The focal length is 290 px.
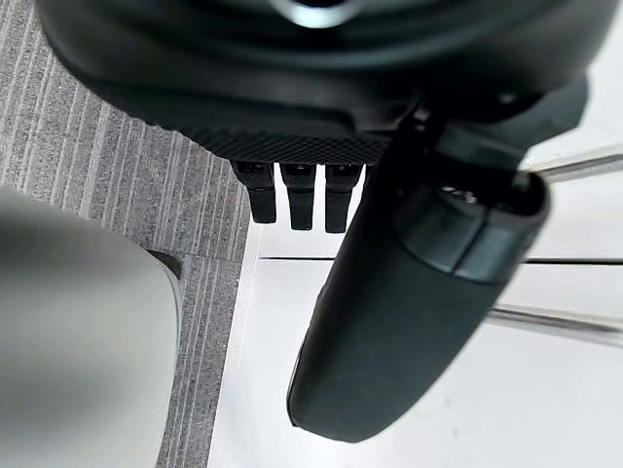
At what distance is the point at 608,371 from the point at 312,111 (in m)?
0.143

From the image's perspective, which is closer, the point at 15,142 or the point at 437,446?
the point at 437,446

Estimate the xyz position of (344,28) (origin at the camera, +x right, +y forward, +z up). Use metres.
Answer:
(0.002, 0.038, 0.029)

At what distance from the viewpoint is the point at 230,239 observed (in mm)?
617

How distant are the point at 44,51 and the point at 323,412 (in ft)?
2.362

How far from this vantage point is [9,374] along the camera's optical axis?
0.092 metres

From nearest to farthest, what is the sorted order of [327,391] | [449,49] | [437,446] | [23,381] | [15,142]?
[449,49], [327,391], [23,381], [437,446], [15,142]

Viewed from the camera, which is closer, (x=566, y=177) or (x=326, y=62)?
(x=326, y=62)

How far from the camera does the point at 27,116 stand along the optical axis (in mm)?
464

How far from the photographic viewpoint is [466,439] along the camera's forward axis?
0.501ft

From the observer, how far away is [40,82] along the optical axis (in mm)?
471

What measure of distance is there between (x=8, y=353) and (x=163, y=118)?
10.4cm

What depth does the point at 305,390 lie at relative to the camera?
0.070 metres

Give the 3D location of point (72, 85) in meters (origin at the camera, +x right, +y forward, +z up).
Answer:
(-0.438, 0.496, 0.280)

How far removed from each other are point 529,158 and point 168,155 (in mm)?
596

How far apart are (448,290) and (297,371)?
0.147 feet

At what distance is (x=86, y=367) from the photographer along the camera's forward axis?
114mm

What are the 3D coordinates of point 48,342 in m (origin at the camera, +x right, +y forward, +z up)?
(-0.103, 0.106, -0.035)

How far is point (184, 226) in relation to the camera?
57.5 cm

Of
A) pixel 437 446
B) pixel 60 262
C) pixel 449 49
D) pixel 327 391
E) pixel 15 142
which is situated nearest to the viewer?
pixel 449 49

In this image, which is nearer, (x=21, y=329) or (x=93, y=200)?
(x=21, y=329)

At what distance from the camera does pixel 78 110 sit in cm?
50.0

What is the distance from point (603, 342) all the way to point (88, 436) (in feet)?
0.652
